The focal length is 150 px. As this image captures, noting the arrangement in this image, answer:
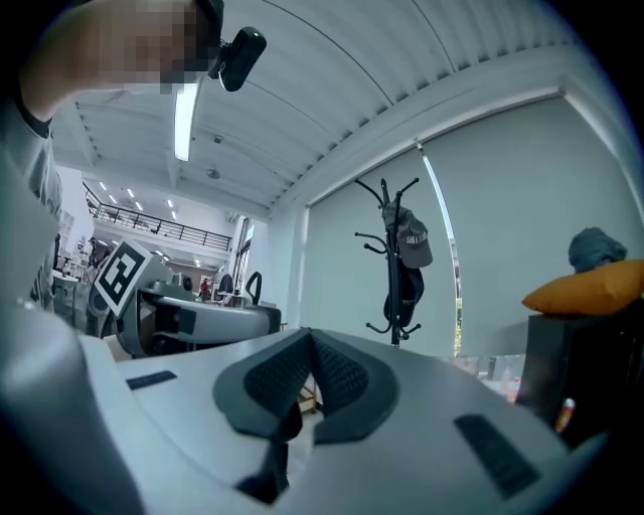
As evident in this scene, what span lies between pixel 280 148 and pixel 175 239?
307.1 cm

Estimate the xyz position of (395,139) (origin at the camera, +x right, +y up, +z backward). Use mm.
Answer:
(771, 1152, -1173)

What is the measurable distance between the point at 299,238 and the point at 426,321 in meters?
1.781

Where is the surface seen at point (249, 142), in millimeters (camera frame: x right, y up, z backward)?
(-833, 1404, -1514)

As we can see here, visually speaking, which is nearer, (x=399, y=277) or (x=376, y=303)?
(x=399, y=277)

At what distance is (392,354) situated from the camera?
0.067m

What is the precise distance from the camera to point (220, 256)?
3257 millimetres

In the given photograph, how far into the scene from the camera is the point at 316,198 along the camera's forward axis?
2139mm

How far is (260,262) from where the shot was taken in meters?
2.852

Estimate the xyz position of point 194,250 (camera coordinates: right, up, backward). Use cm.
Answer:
(-275.6, 13.2, -289.0)

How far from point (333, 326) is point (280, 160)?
2.172m

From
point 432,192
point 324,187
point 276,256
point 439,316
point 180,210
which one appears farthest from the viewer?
point 180,210

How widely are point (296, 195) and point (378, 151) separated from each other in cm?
135.9

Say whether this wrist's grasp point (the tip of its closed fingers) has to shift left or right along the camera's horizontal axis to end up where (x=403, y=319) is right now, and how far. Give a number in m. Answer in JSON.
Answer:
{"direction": "right", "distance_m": 0.335}

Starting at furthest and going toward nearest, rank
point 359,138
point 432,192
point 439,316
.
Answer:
point 359,138, point 432,192, point 439,316

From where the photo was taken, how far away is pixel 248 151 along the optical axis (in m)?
1.643

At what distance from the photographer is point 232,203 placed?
247.7 cm

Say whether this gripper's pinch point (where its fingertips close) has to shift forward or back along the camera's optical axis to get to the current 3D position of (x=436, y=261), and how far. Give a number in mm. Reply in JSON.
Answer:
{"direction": "forward", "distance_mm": 814}

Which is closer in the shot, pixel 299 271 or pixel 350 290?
pixel 350 290

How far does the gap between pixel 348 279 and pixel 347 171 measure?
126.0cm

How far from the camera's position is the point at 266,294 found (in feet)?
7.883

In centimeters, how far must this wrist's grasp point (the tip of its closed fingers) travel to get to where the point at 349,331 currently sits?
143.4

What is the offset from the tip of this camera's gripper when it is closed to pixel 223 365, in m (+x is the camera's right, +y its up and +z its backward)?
(-0.036, 0.002, 0.051)

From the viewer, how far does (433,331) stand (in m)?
0.828

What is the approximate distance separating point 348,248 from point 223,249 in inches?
121.42

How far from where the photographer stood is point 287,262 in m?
2.094

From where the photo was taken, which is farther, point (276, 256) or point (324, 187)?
point (276, 256)
